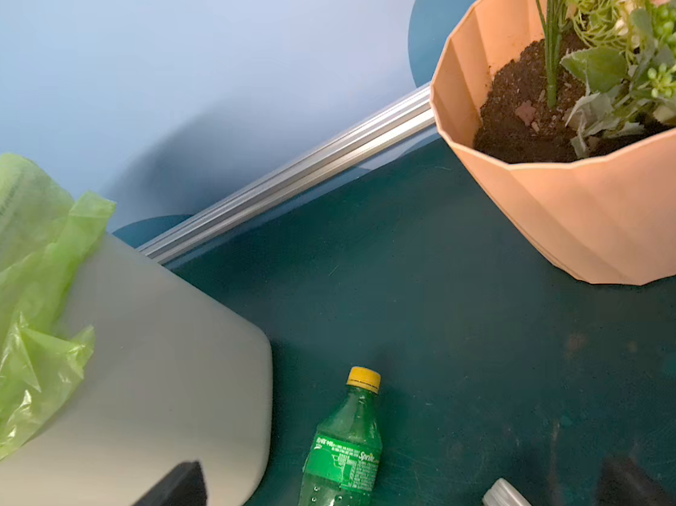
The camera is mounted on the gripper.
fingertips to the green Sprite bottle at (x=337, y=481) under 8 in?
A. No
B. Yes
A
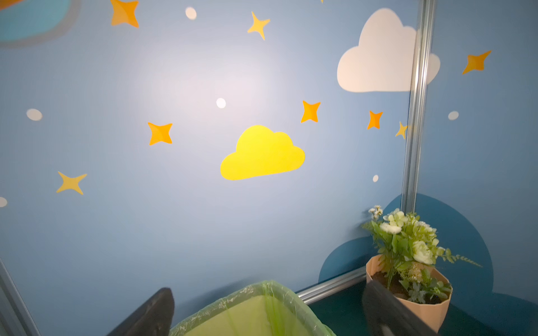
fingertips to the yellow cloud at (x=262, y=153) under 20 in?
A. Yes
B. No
A
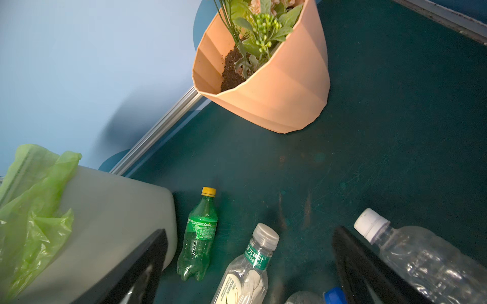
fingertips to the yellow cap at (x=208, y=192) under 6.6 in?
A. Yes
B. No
B
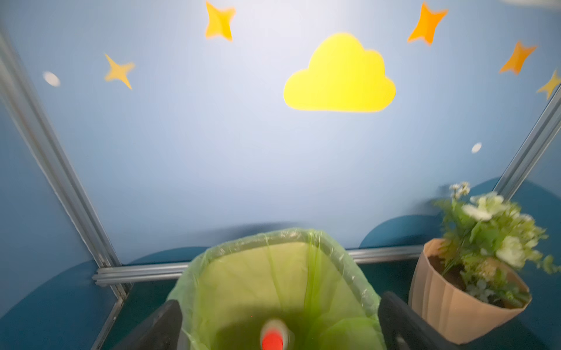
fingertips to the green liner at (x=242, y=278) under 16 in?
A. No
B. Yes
B
